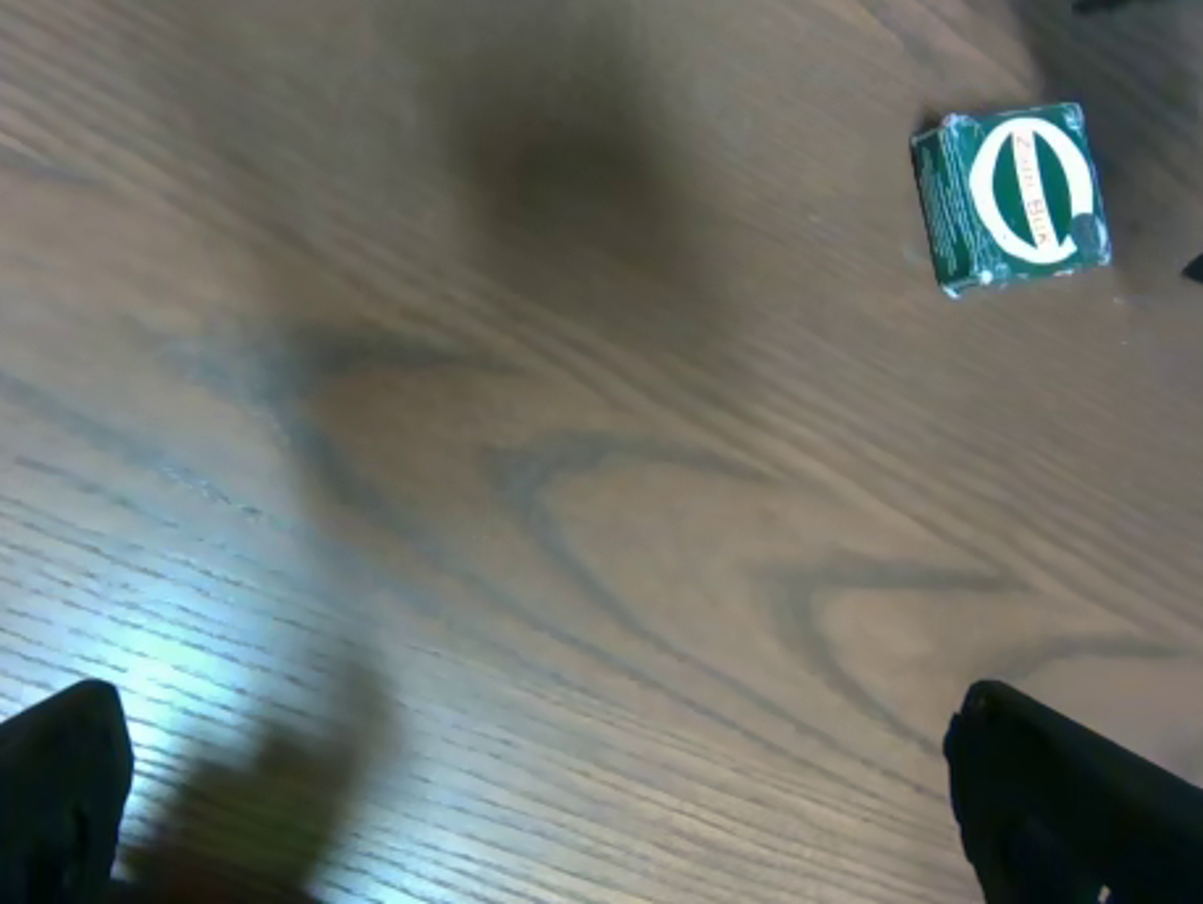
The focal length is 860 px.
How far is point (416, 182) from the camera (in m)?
0.284
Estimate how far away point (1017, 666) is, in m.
0.334
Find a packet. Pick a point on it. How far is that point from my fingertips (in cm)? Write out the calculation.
Where the fingertips would meet: at (521, 735), depth ≈ 9.5 cm
Packet: at (1012, 201), depth ≈ 31.7 cm
Ahead = object depth - fingertip depth = 31.7 - 9.5 = 22.2 cm
Right of the fingertips ≈ 18.1 cm
Down from the fingertips ≈ -12.1 cm
Total distance = √(ahead² + right² + down²) = √(22.2² + 18.1² + (-12.1)²) = 31.1 cm
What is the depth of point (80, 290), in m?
0.256
